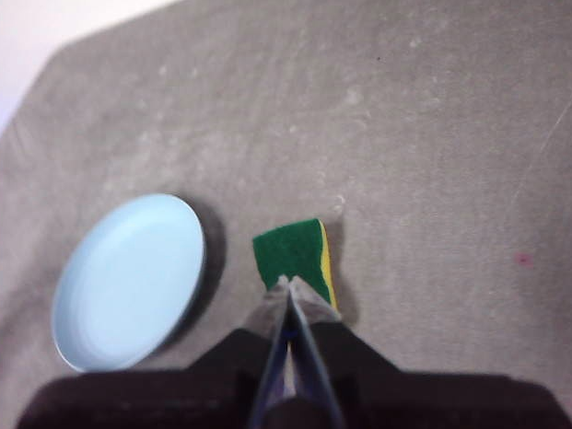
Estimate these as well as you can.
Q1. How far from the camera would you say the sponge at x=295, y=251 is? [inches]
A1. 14

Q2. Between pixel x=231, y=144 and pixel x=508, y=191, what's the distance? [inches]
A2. 12

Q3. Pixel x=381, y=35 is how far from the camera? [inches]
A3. 19

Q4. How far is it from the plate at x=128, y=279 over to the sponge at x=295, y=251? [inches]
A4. 9

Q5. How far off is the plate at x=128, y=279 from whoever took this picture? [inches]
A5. 19

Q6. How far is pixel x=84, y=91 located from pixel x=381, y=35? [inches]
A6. 22

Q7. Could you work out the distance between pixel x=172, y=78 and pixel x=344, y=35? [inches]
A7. 11

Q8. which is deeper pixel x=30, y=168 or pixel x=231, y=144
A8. pixel x=30, y=168

